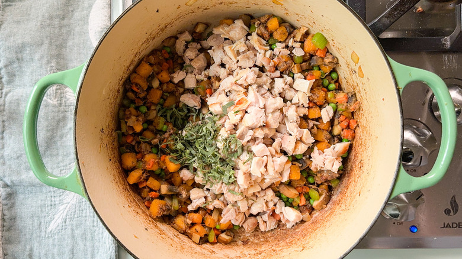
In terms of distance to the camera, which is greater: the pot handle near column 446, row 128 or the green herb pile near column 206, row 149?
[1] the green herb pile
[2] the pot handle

1

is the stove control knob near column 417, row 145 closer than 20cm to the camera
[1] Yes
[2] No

2

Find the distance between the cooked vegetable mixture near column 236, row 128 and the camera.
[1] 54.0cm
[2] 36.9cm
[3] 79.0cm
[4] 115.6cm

1

